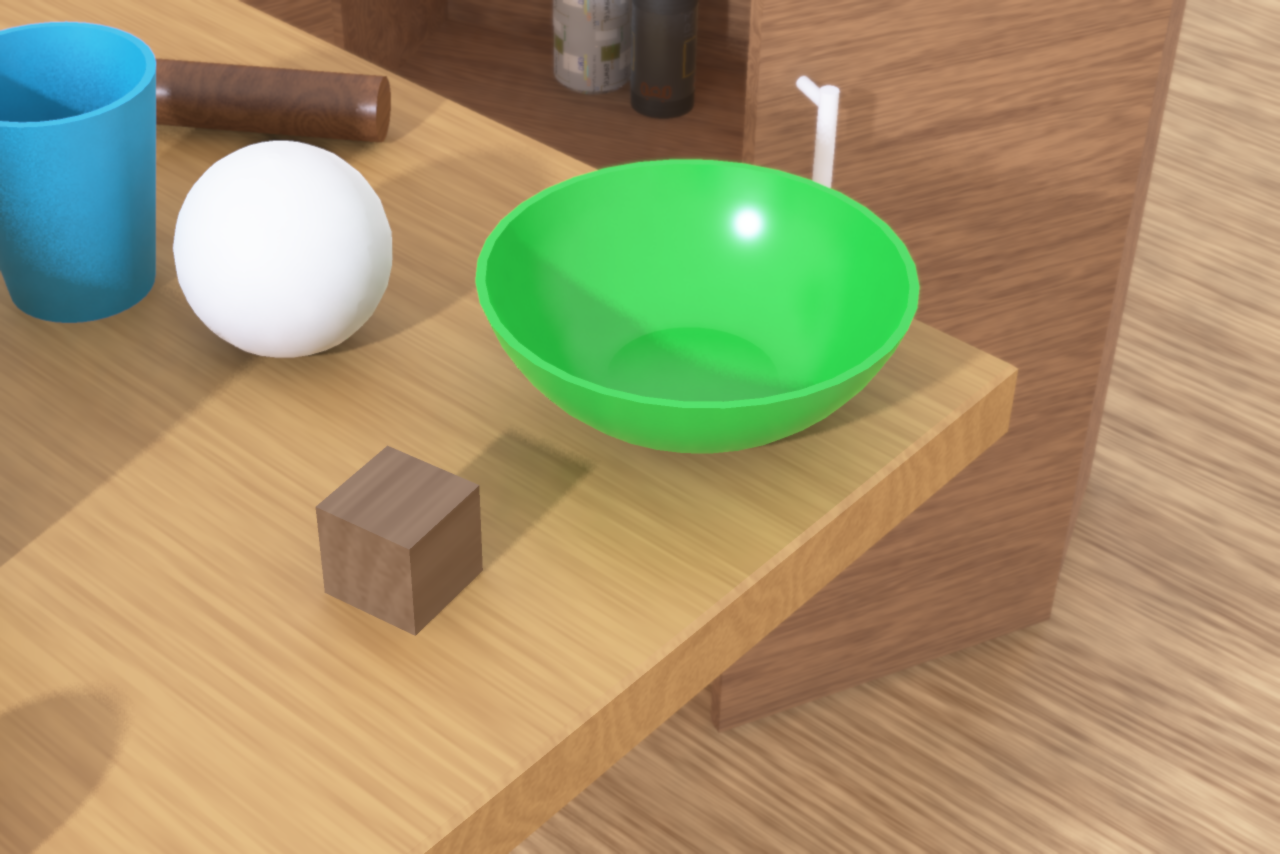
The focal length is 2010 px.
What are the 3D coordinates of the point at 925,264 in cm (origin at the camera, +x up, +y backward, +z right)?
(10.4, -128.8, 18.3)

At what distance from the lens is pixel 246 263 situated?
603 millimetres

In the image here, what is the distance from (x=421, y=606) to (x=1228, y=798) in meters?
1.037

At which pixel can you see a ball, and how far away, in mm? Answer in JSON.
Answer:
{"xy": [283, 249], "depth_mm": 602}

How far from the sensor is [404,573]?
53.6 centimetres

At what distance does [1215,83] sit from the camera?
2277 mm

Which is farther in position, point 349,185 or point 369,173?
point 369,173

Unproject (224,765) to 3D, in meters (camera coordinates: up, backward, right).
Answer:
(-0.086, -0.511, -0.106)

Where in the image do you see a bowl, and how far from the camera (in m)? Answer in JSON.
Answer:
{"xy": [696, 300], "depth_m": 0.666}

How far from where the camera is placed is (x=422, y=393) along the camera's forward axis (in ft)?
2.083

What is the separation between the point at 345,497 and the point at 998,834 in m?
0.962

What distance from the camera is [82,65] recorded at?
663mm

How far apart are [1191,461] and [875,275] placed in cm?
117.9

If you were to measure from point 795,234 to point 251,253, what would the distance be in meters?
0.177

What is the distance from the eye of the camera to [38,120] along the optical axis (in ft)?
2.196

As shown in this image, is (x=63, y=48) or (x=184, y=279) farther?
(x=63, y=48)

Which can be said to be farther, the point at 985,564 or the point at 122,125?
the point at 985,564

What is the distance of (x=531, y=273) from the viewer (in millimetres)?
642

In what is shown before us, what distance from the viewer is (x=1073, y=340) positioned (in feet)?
4.576
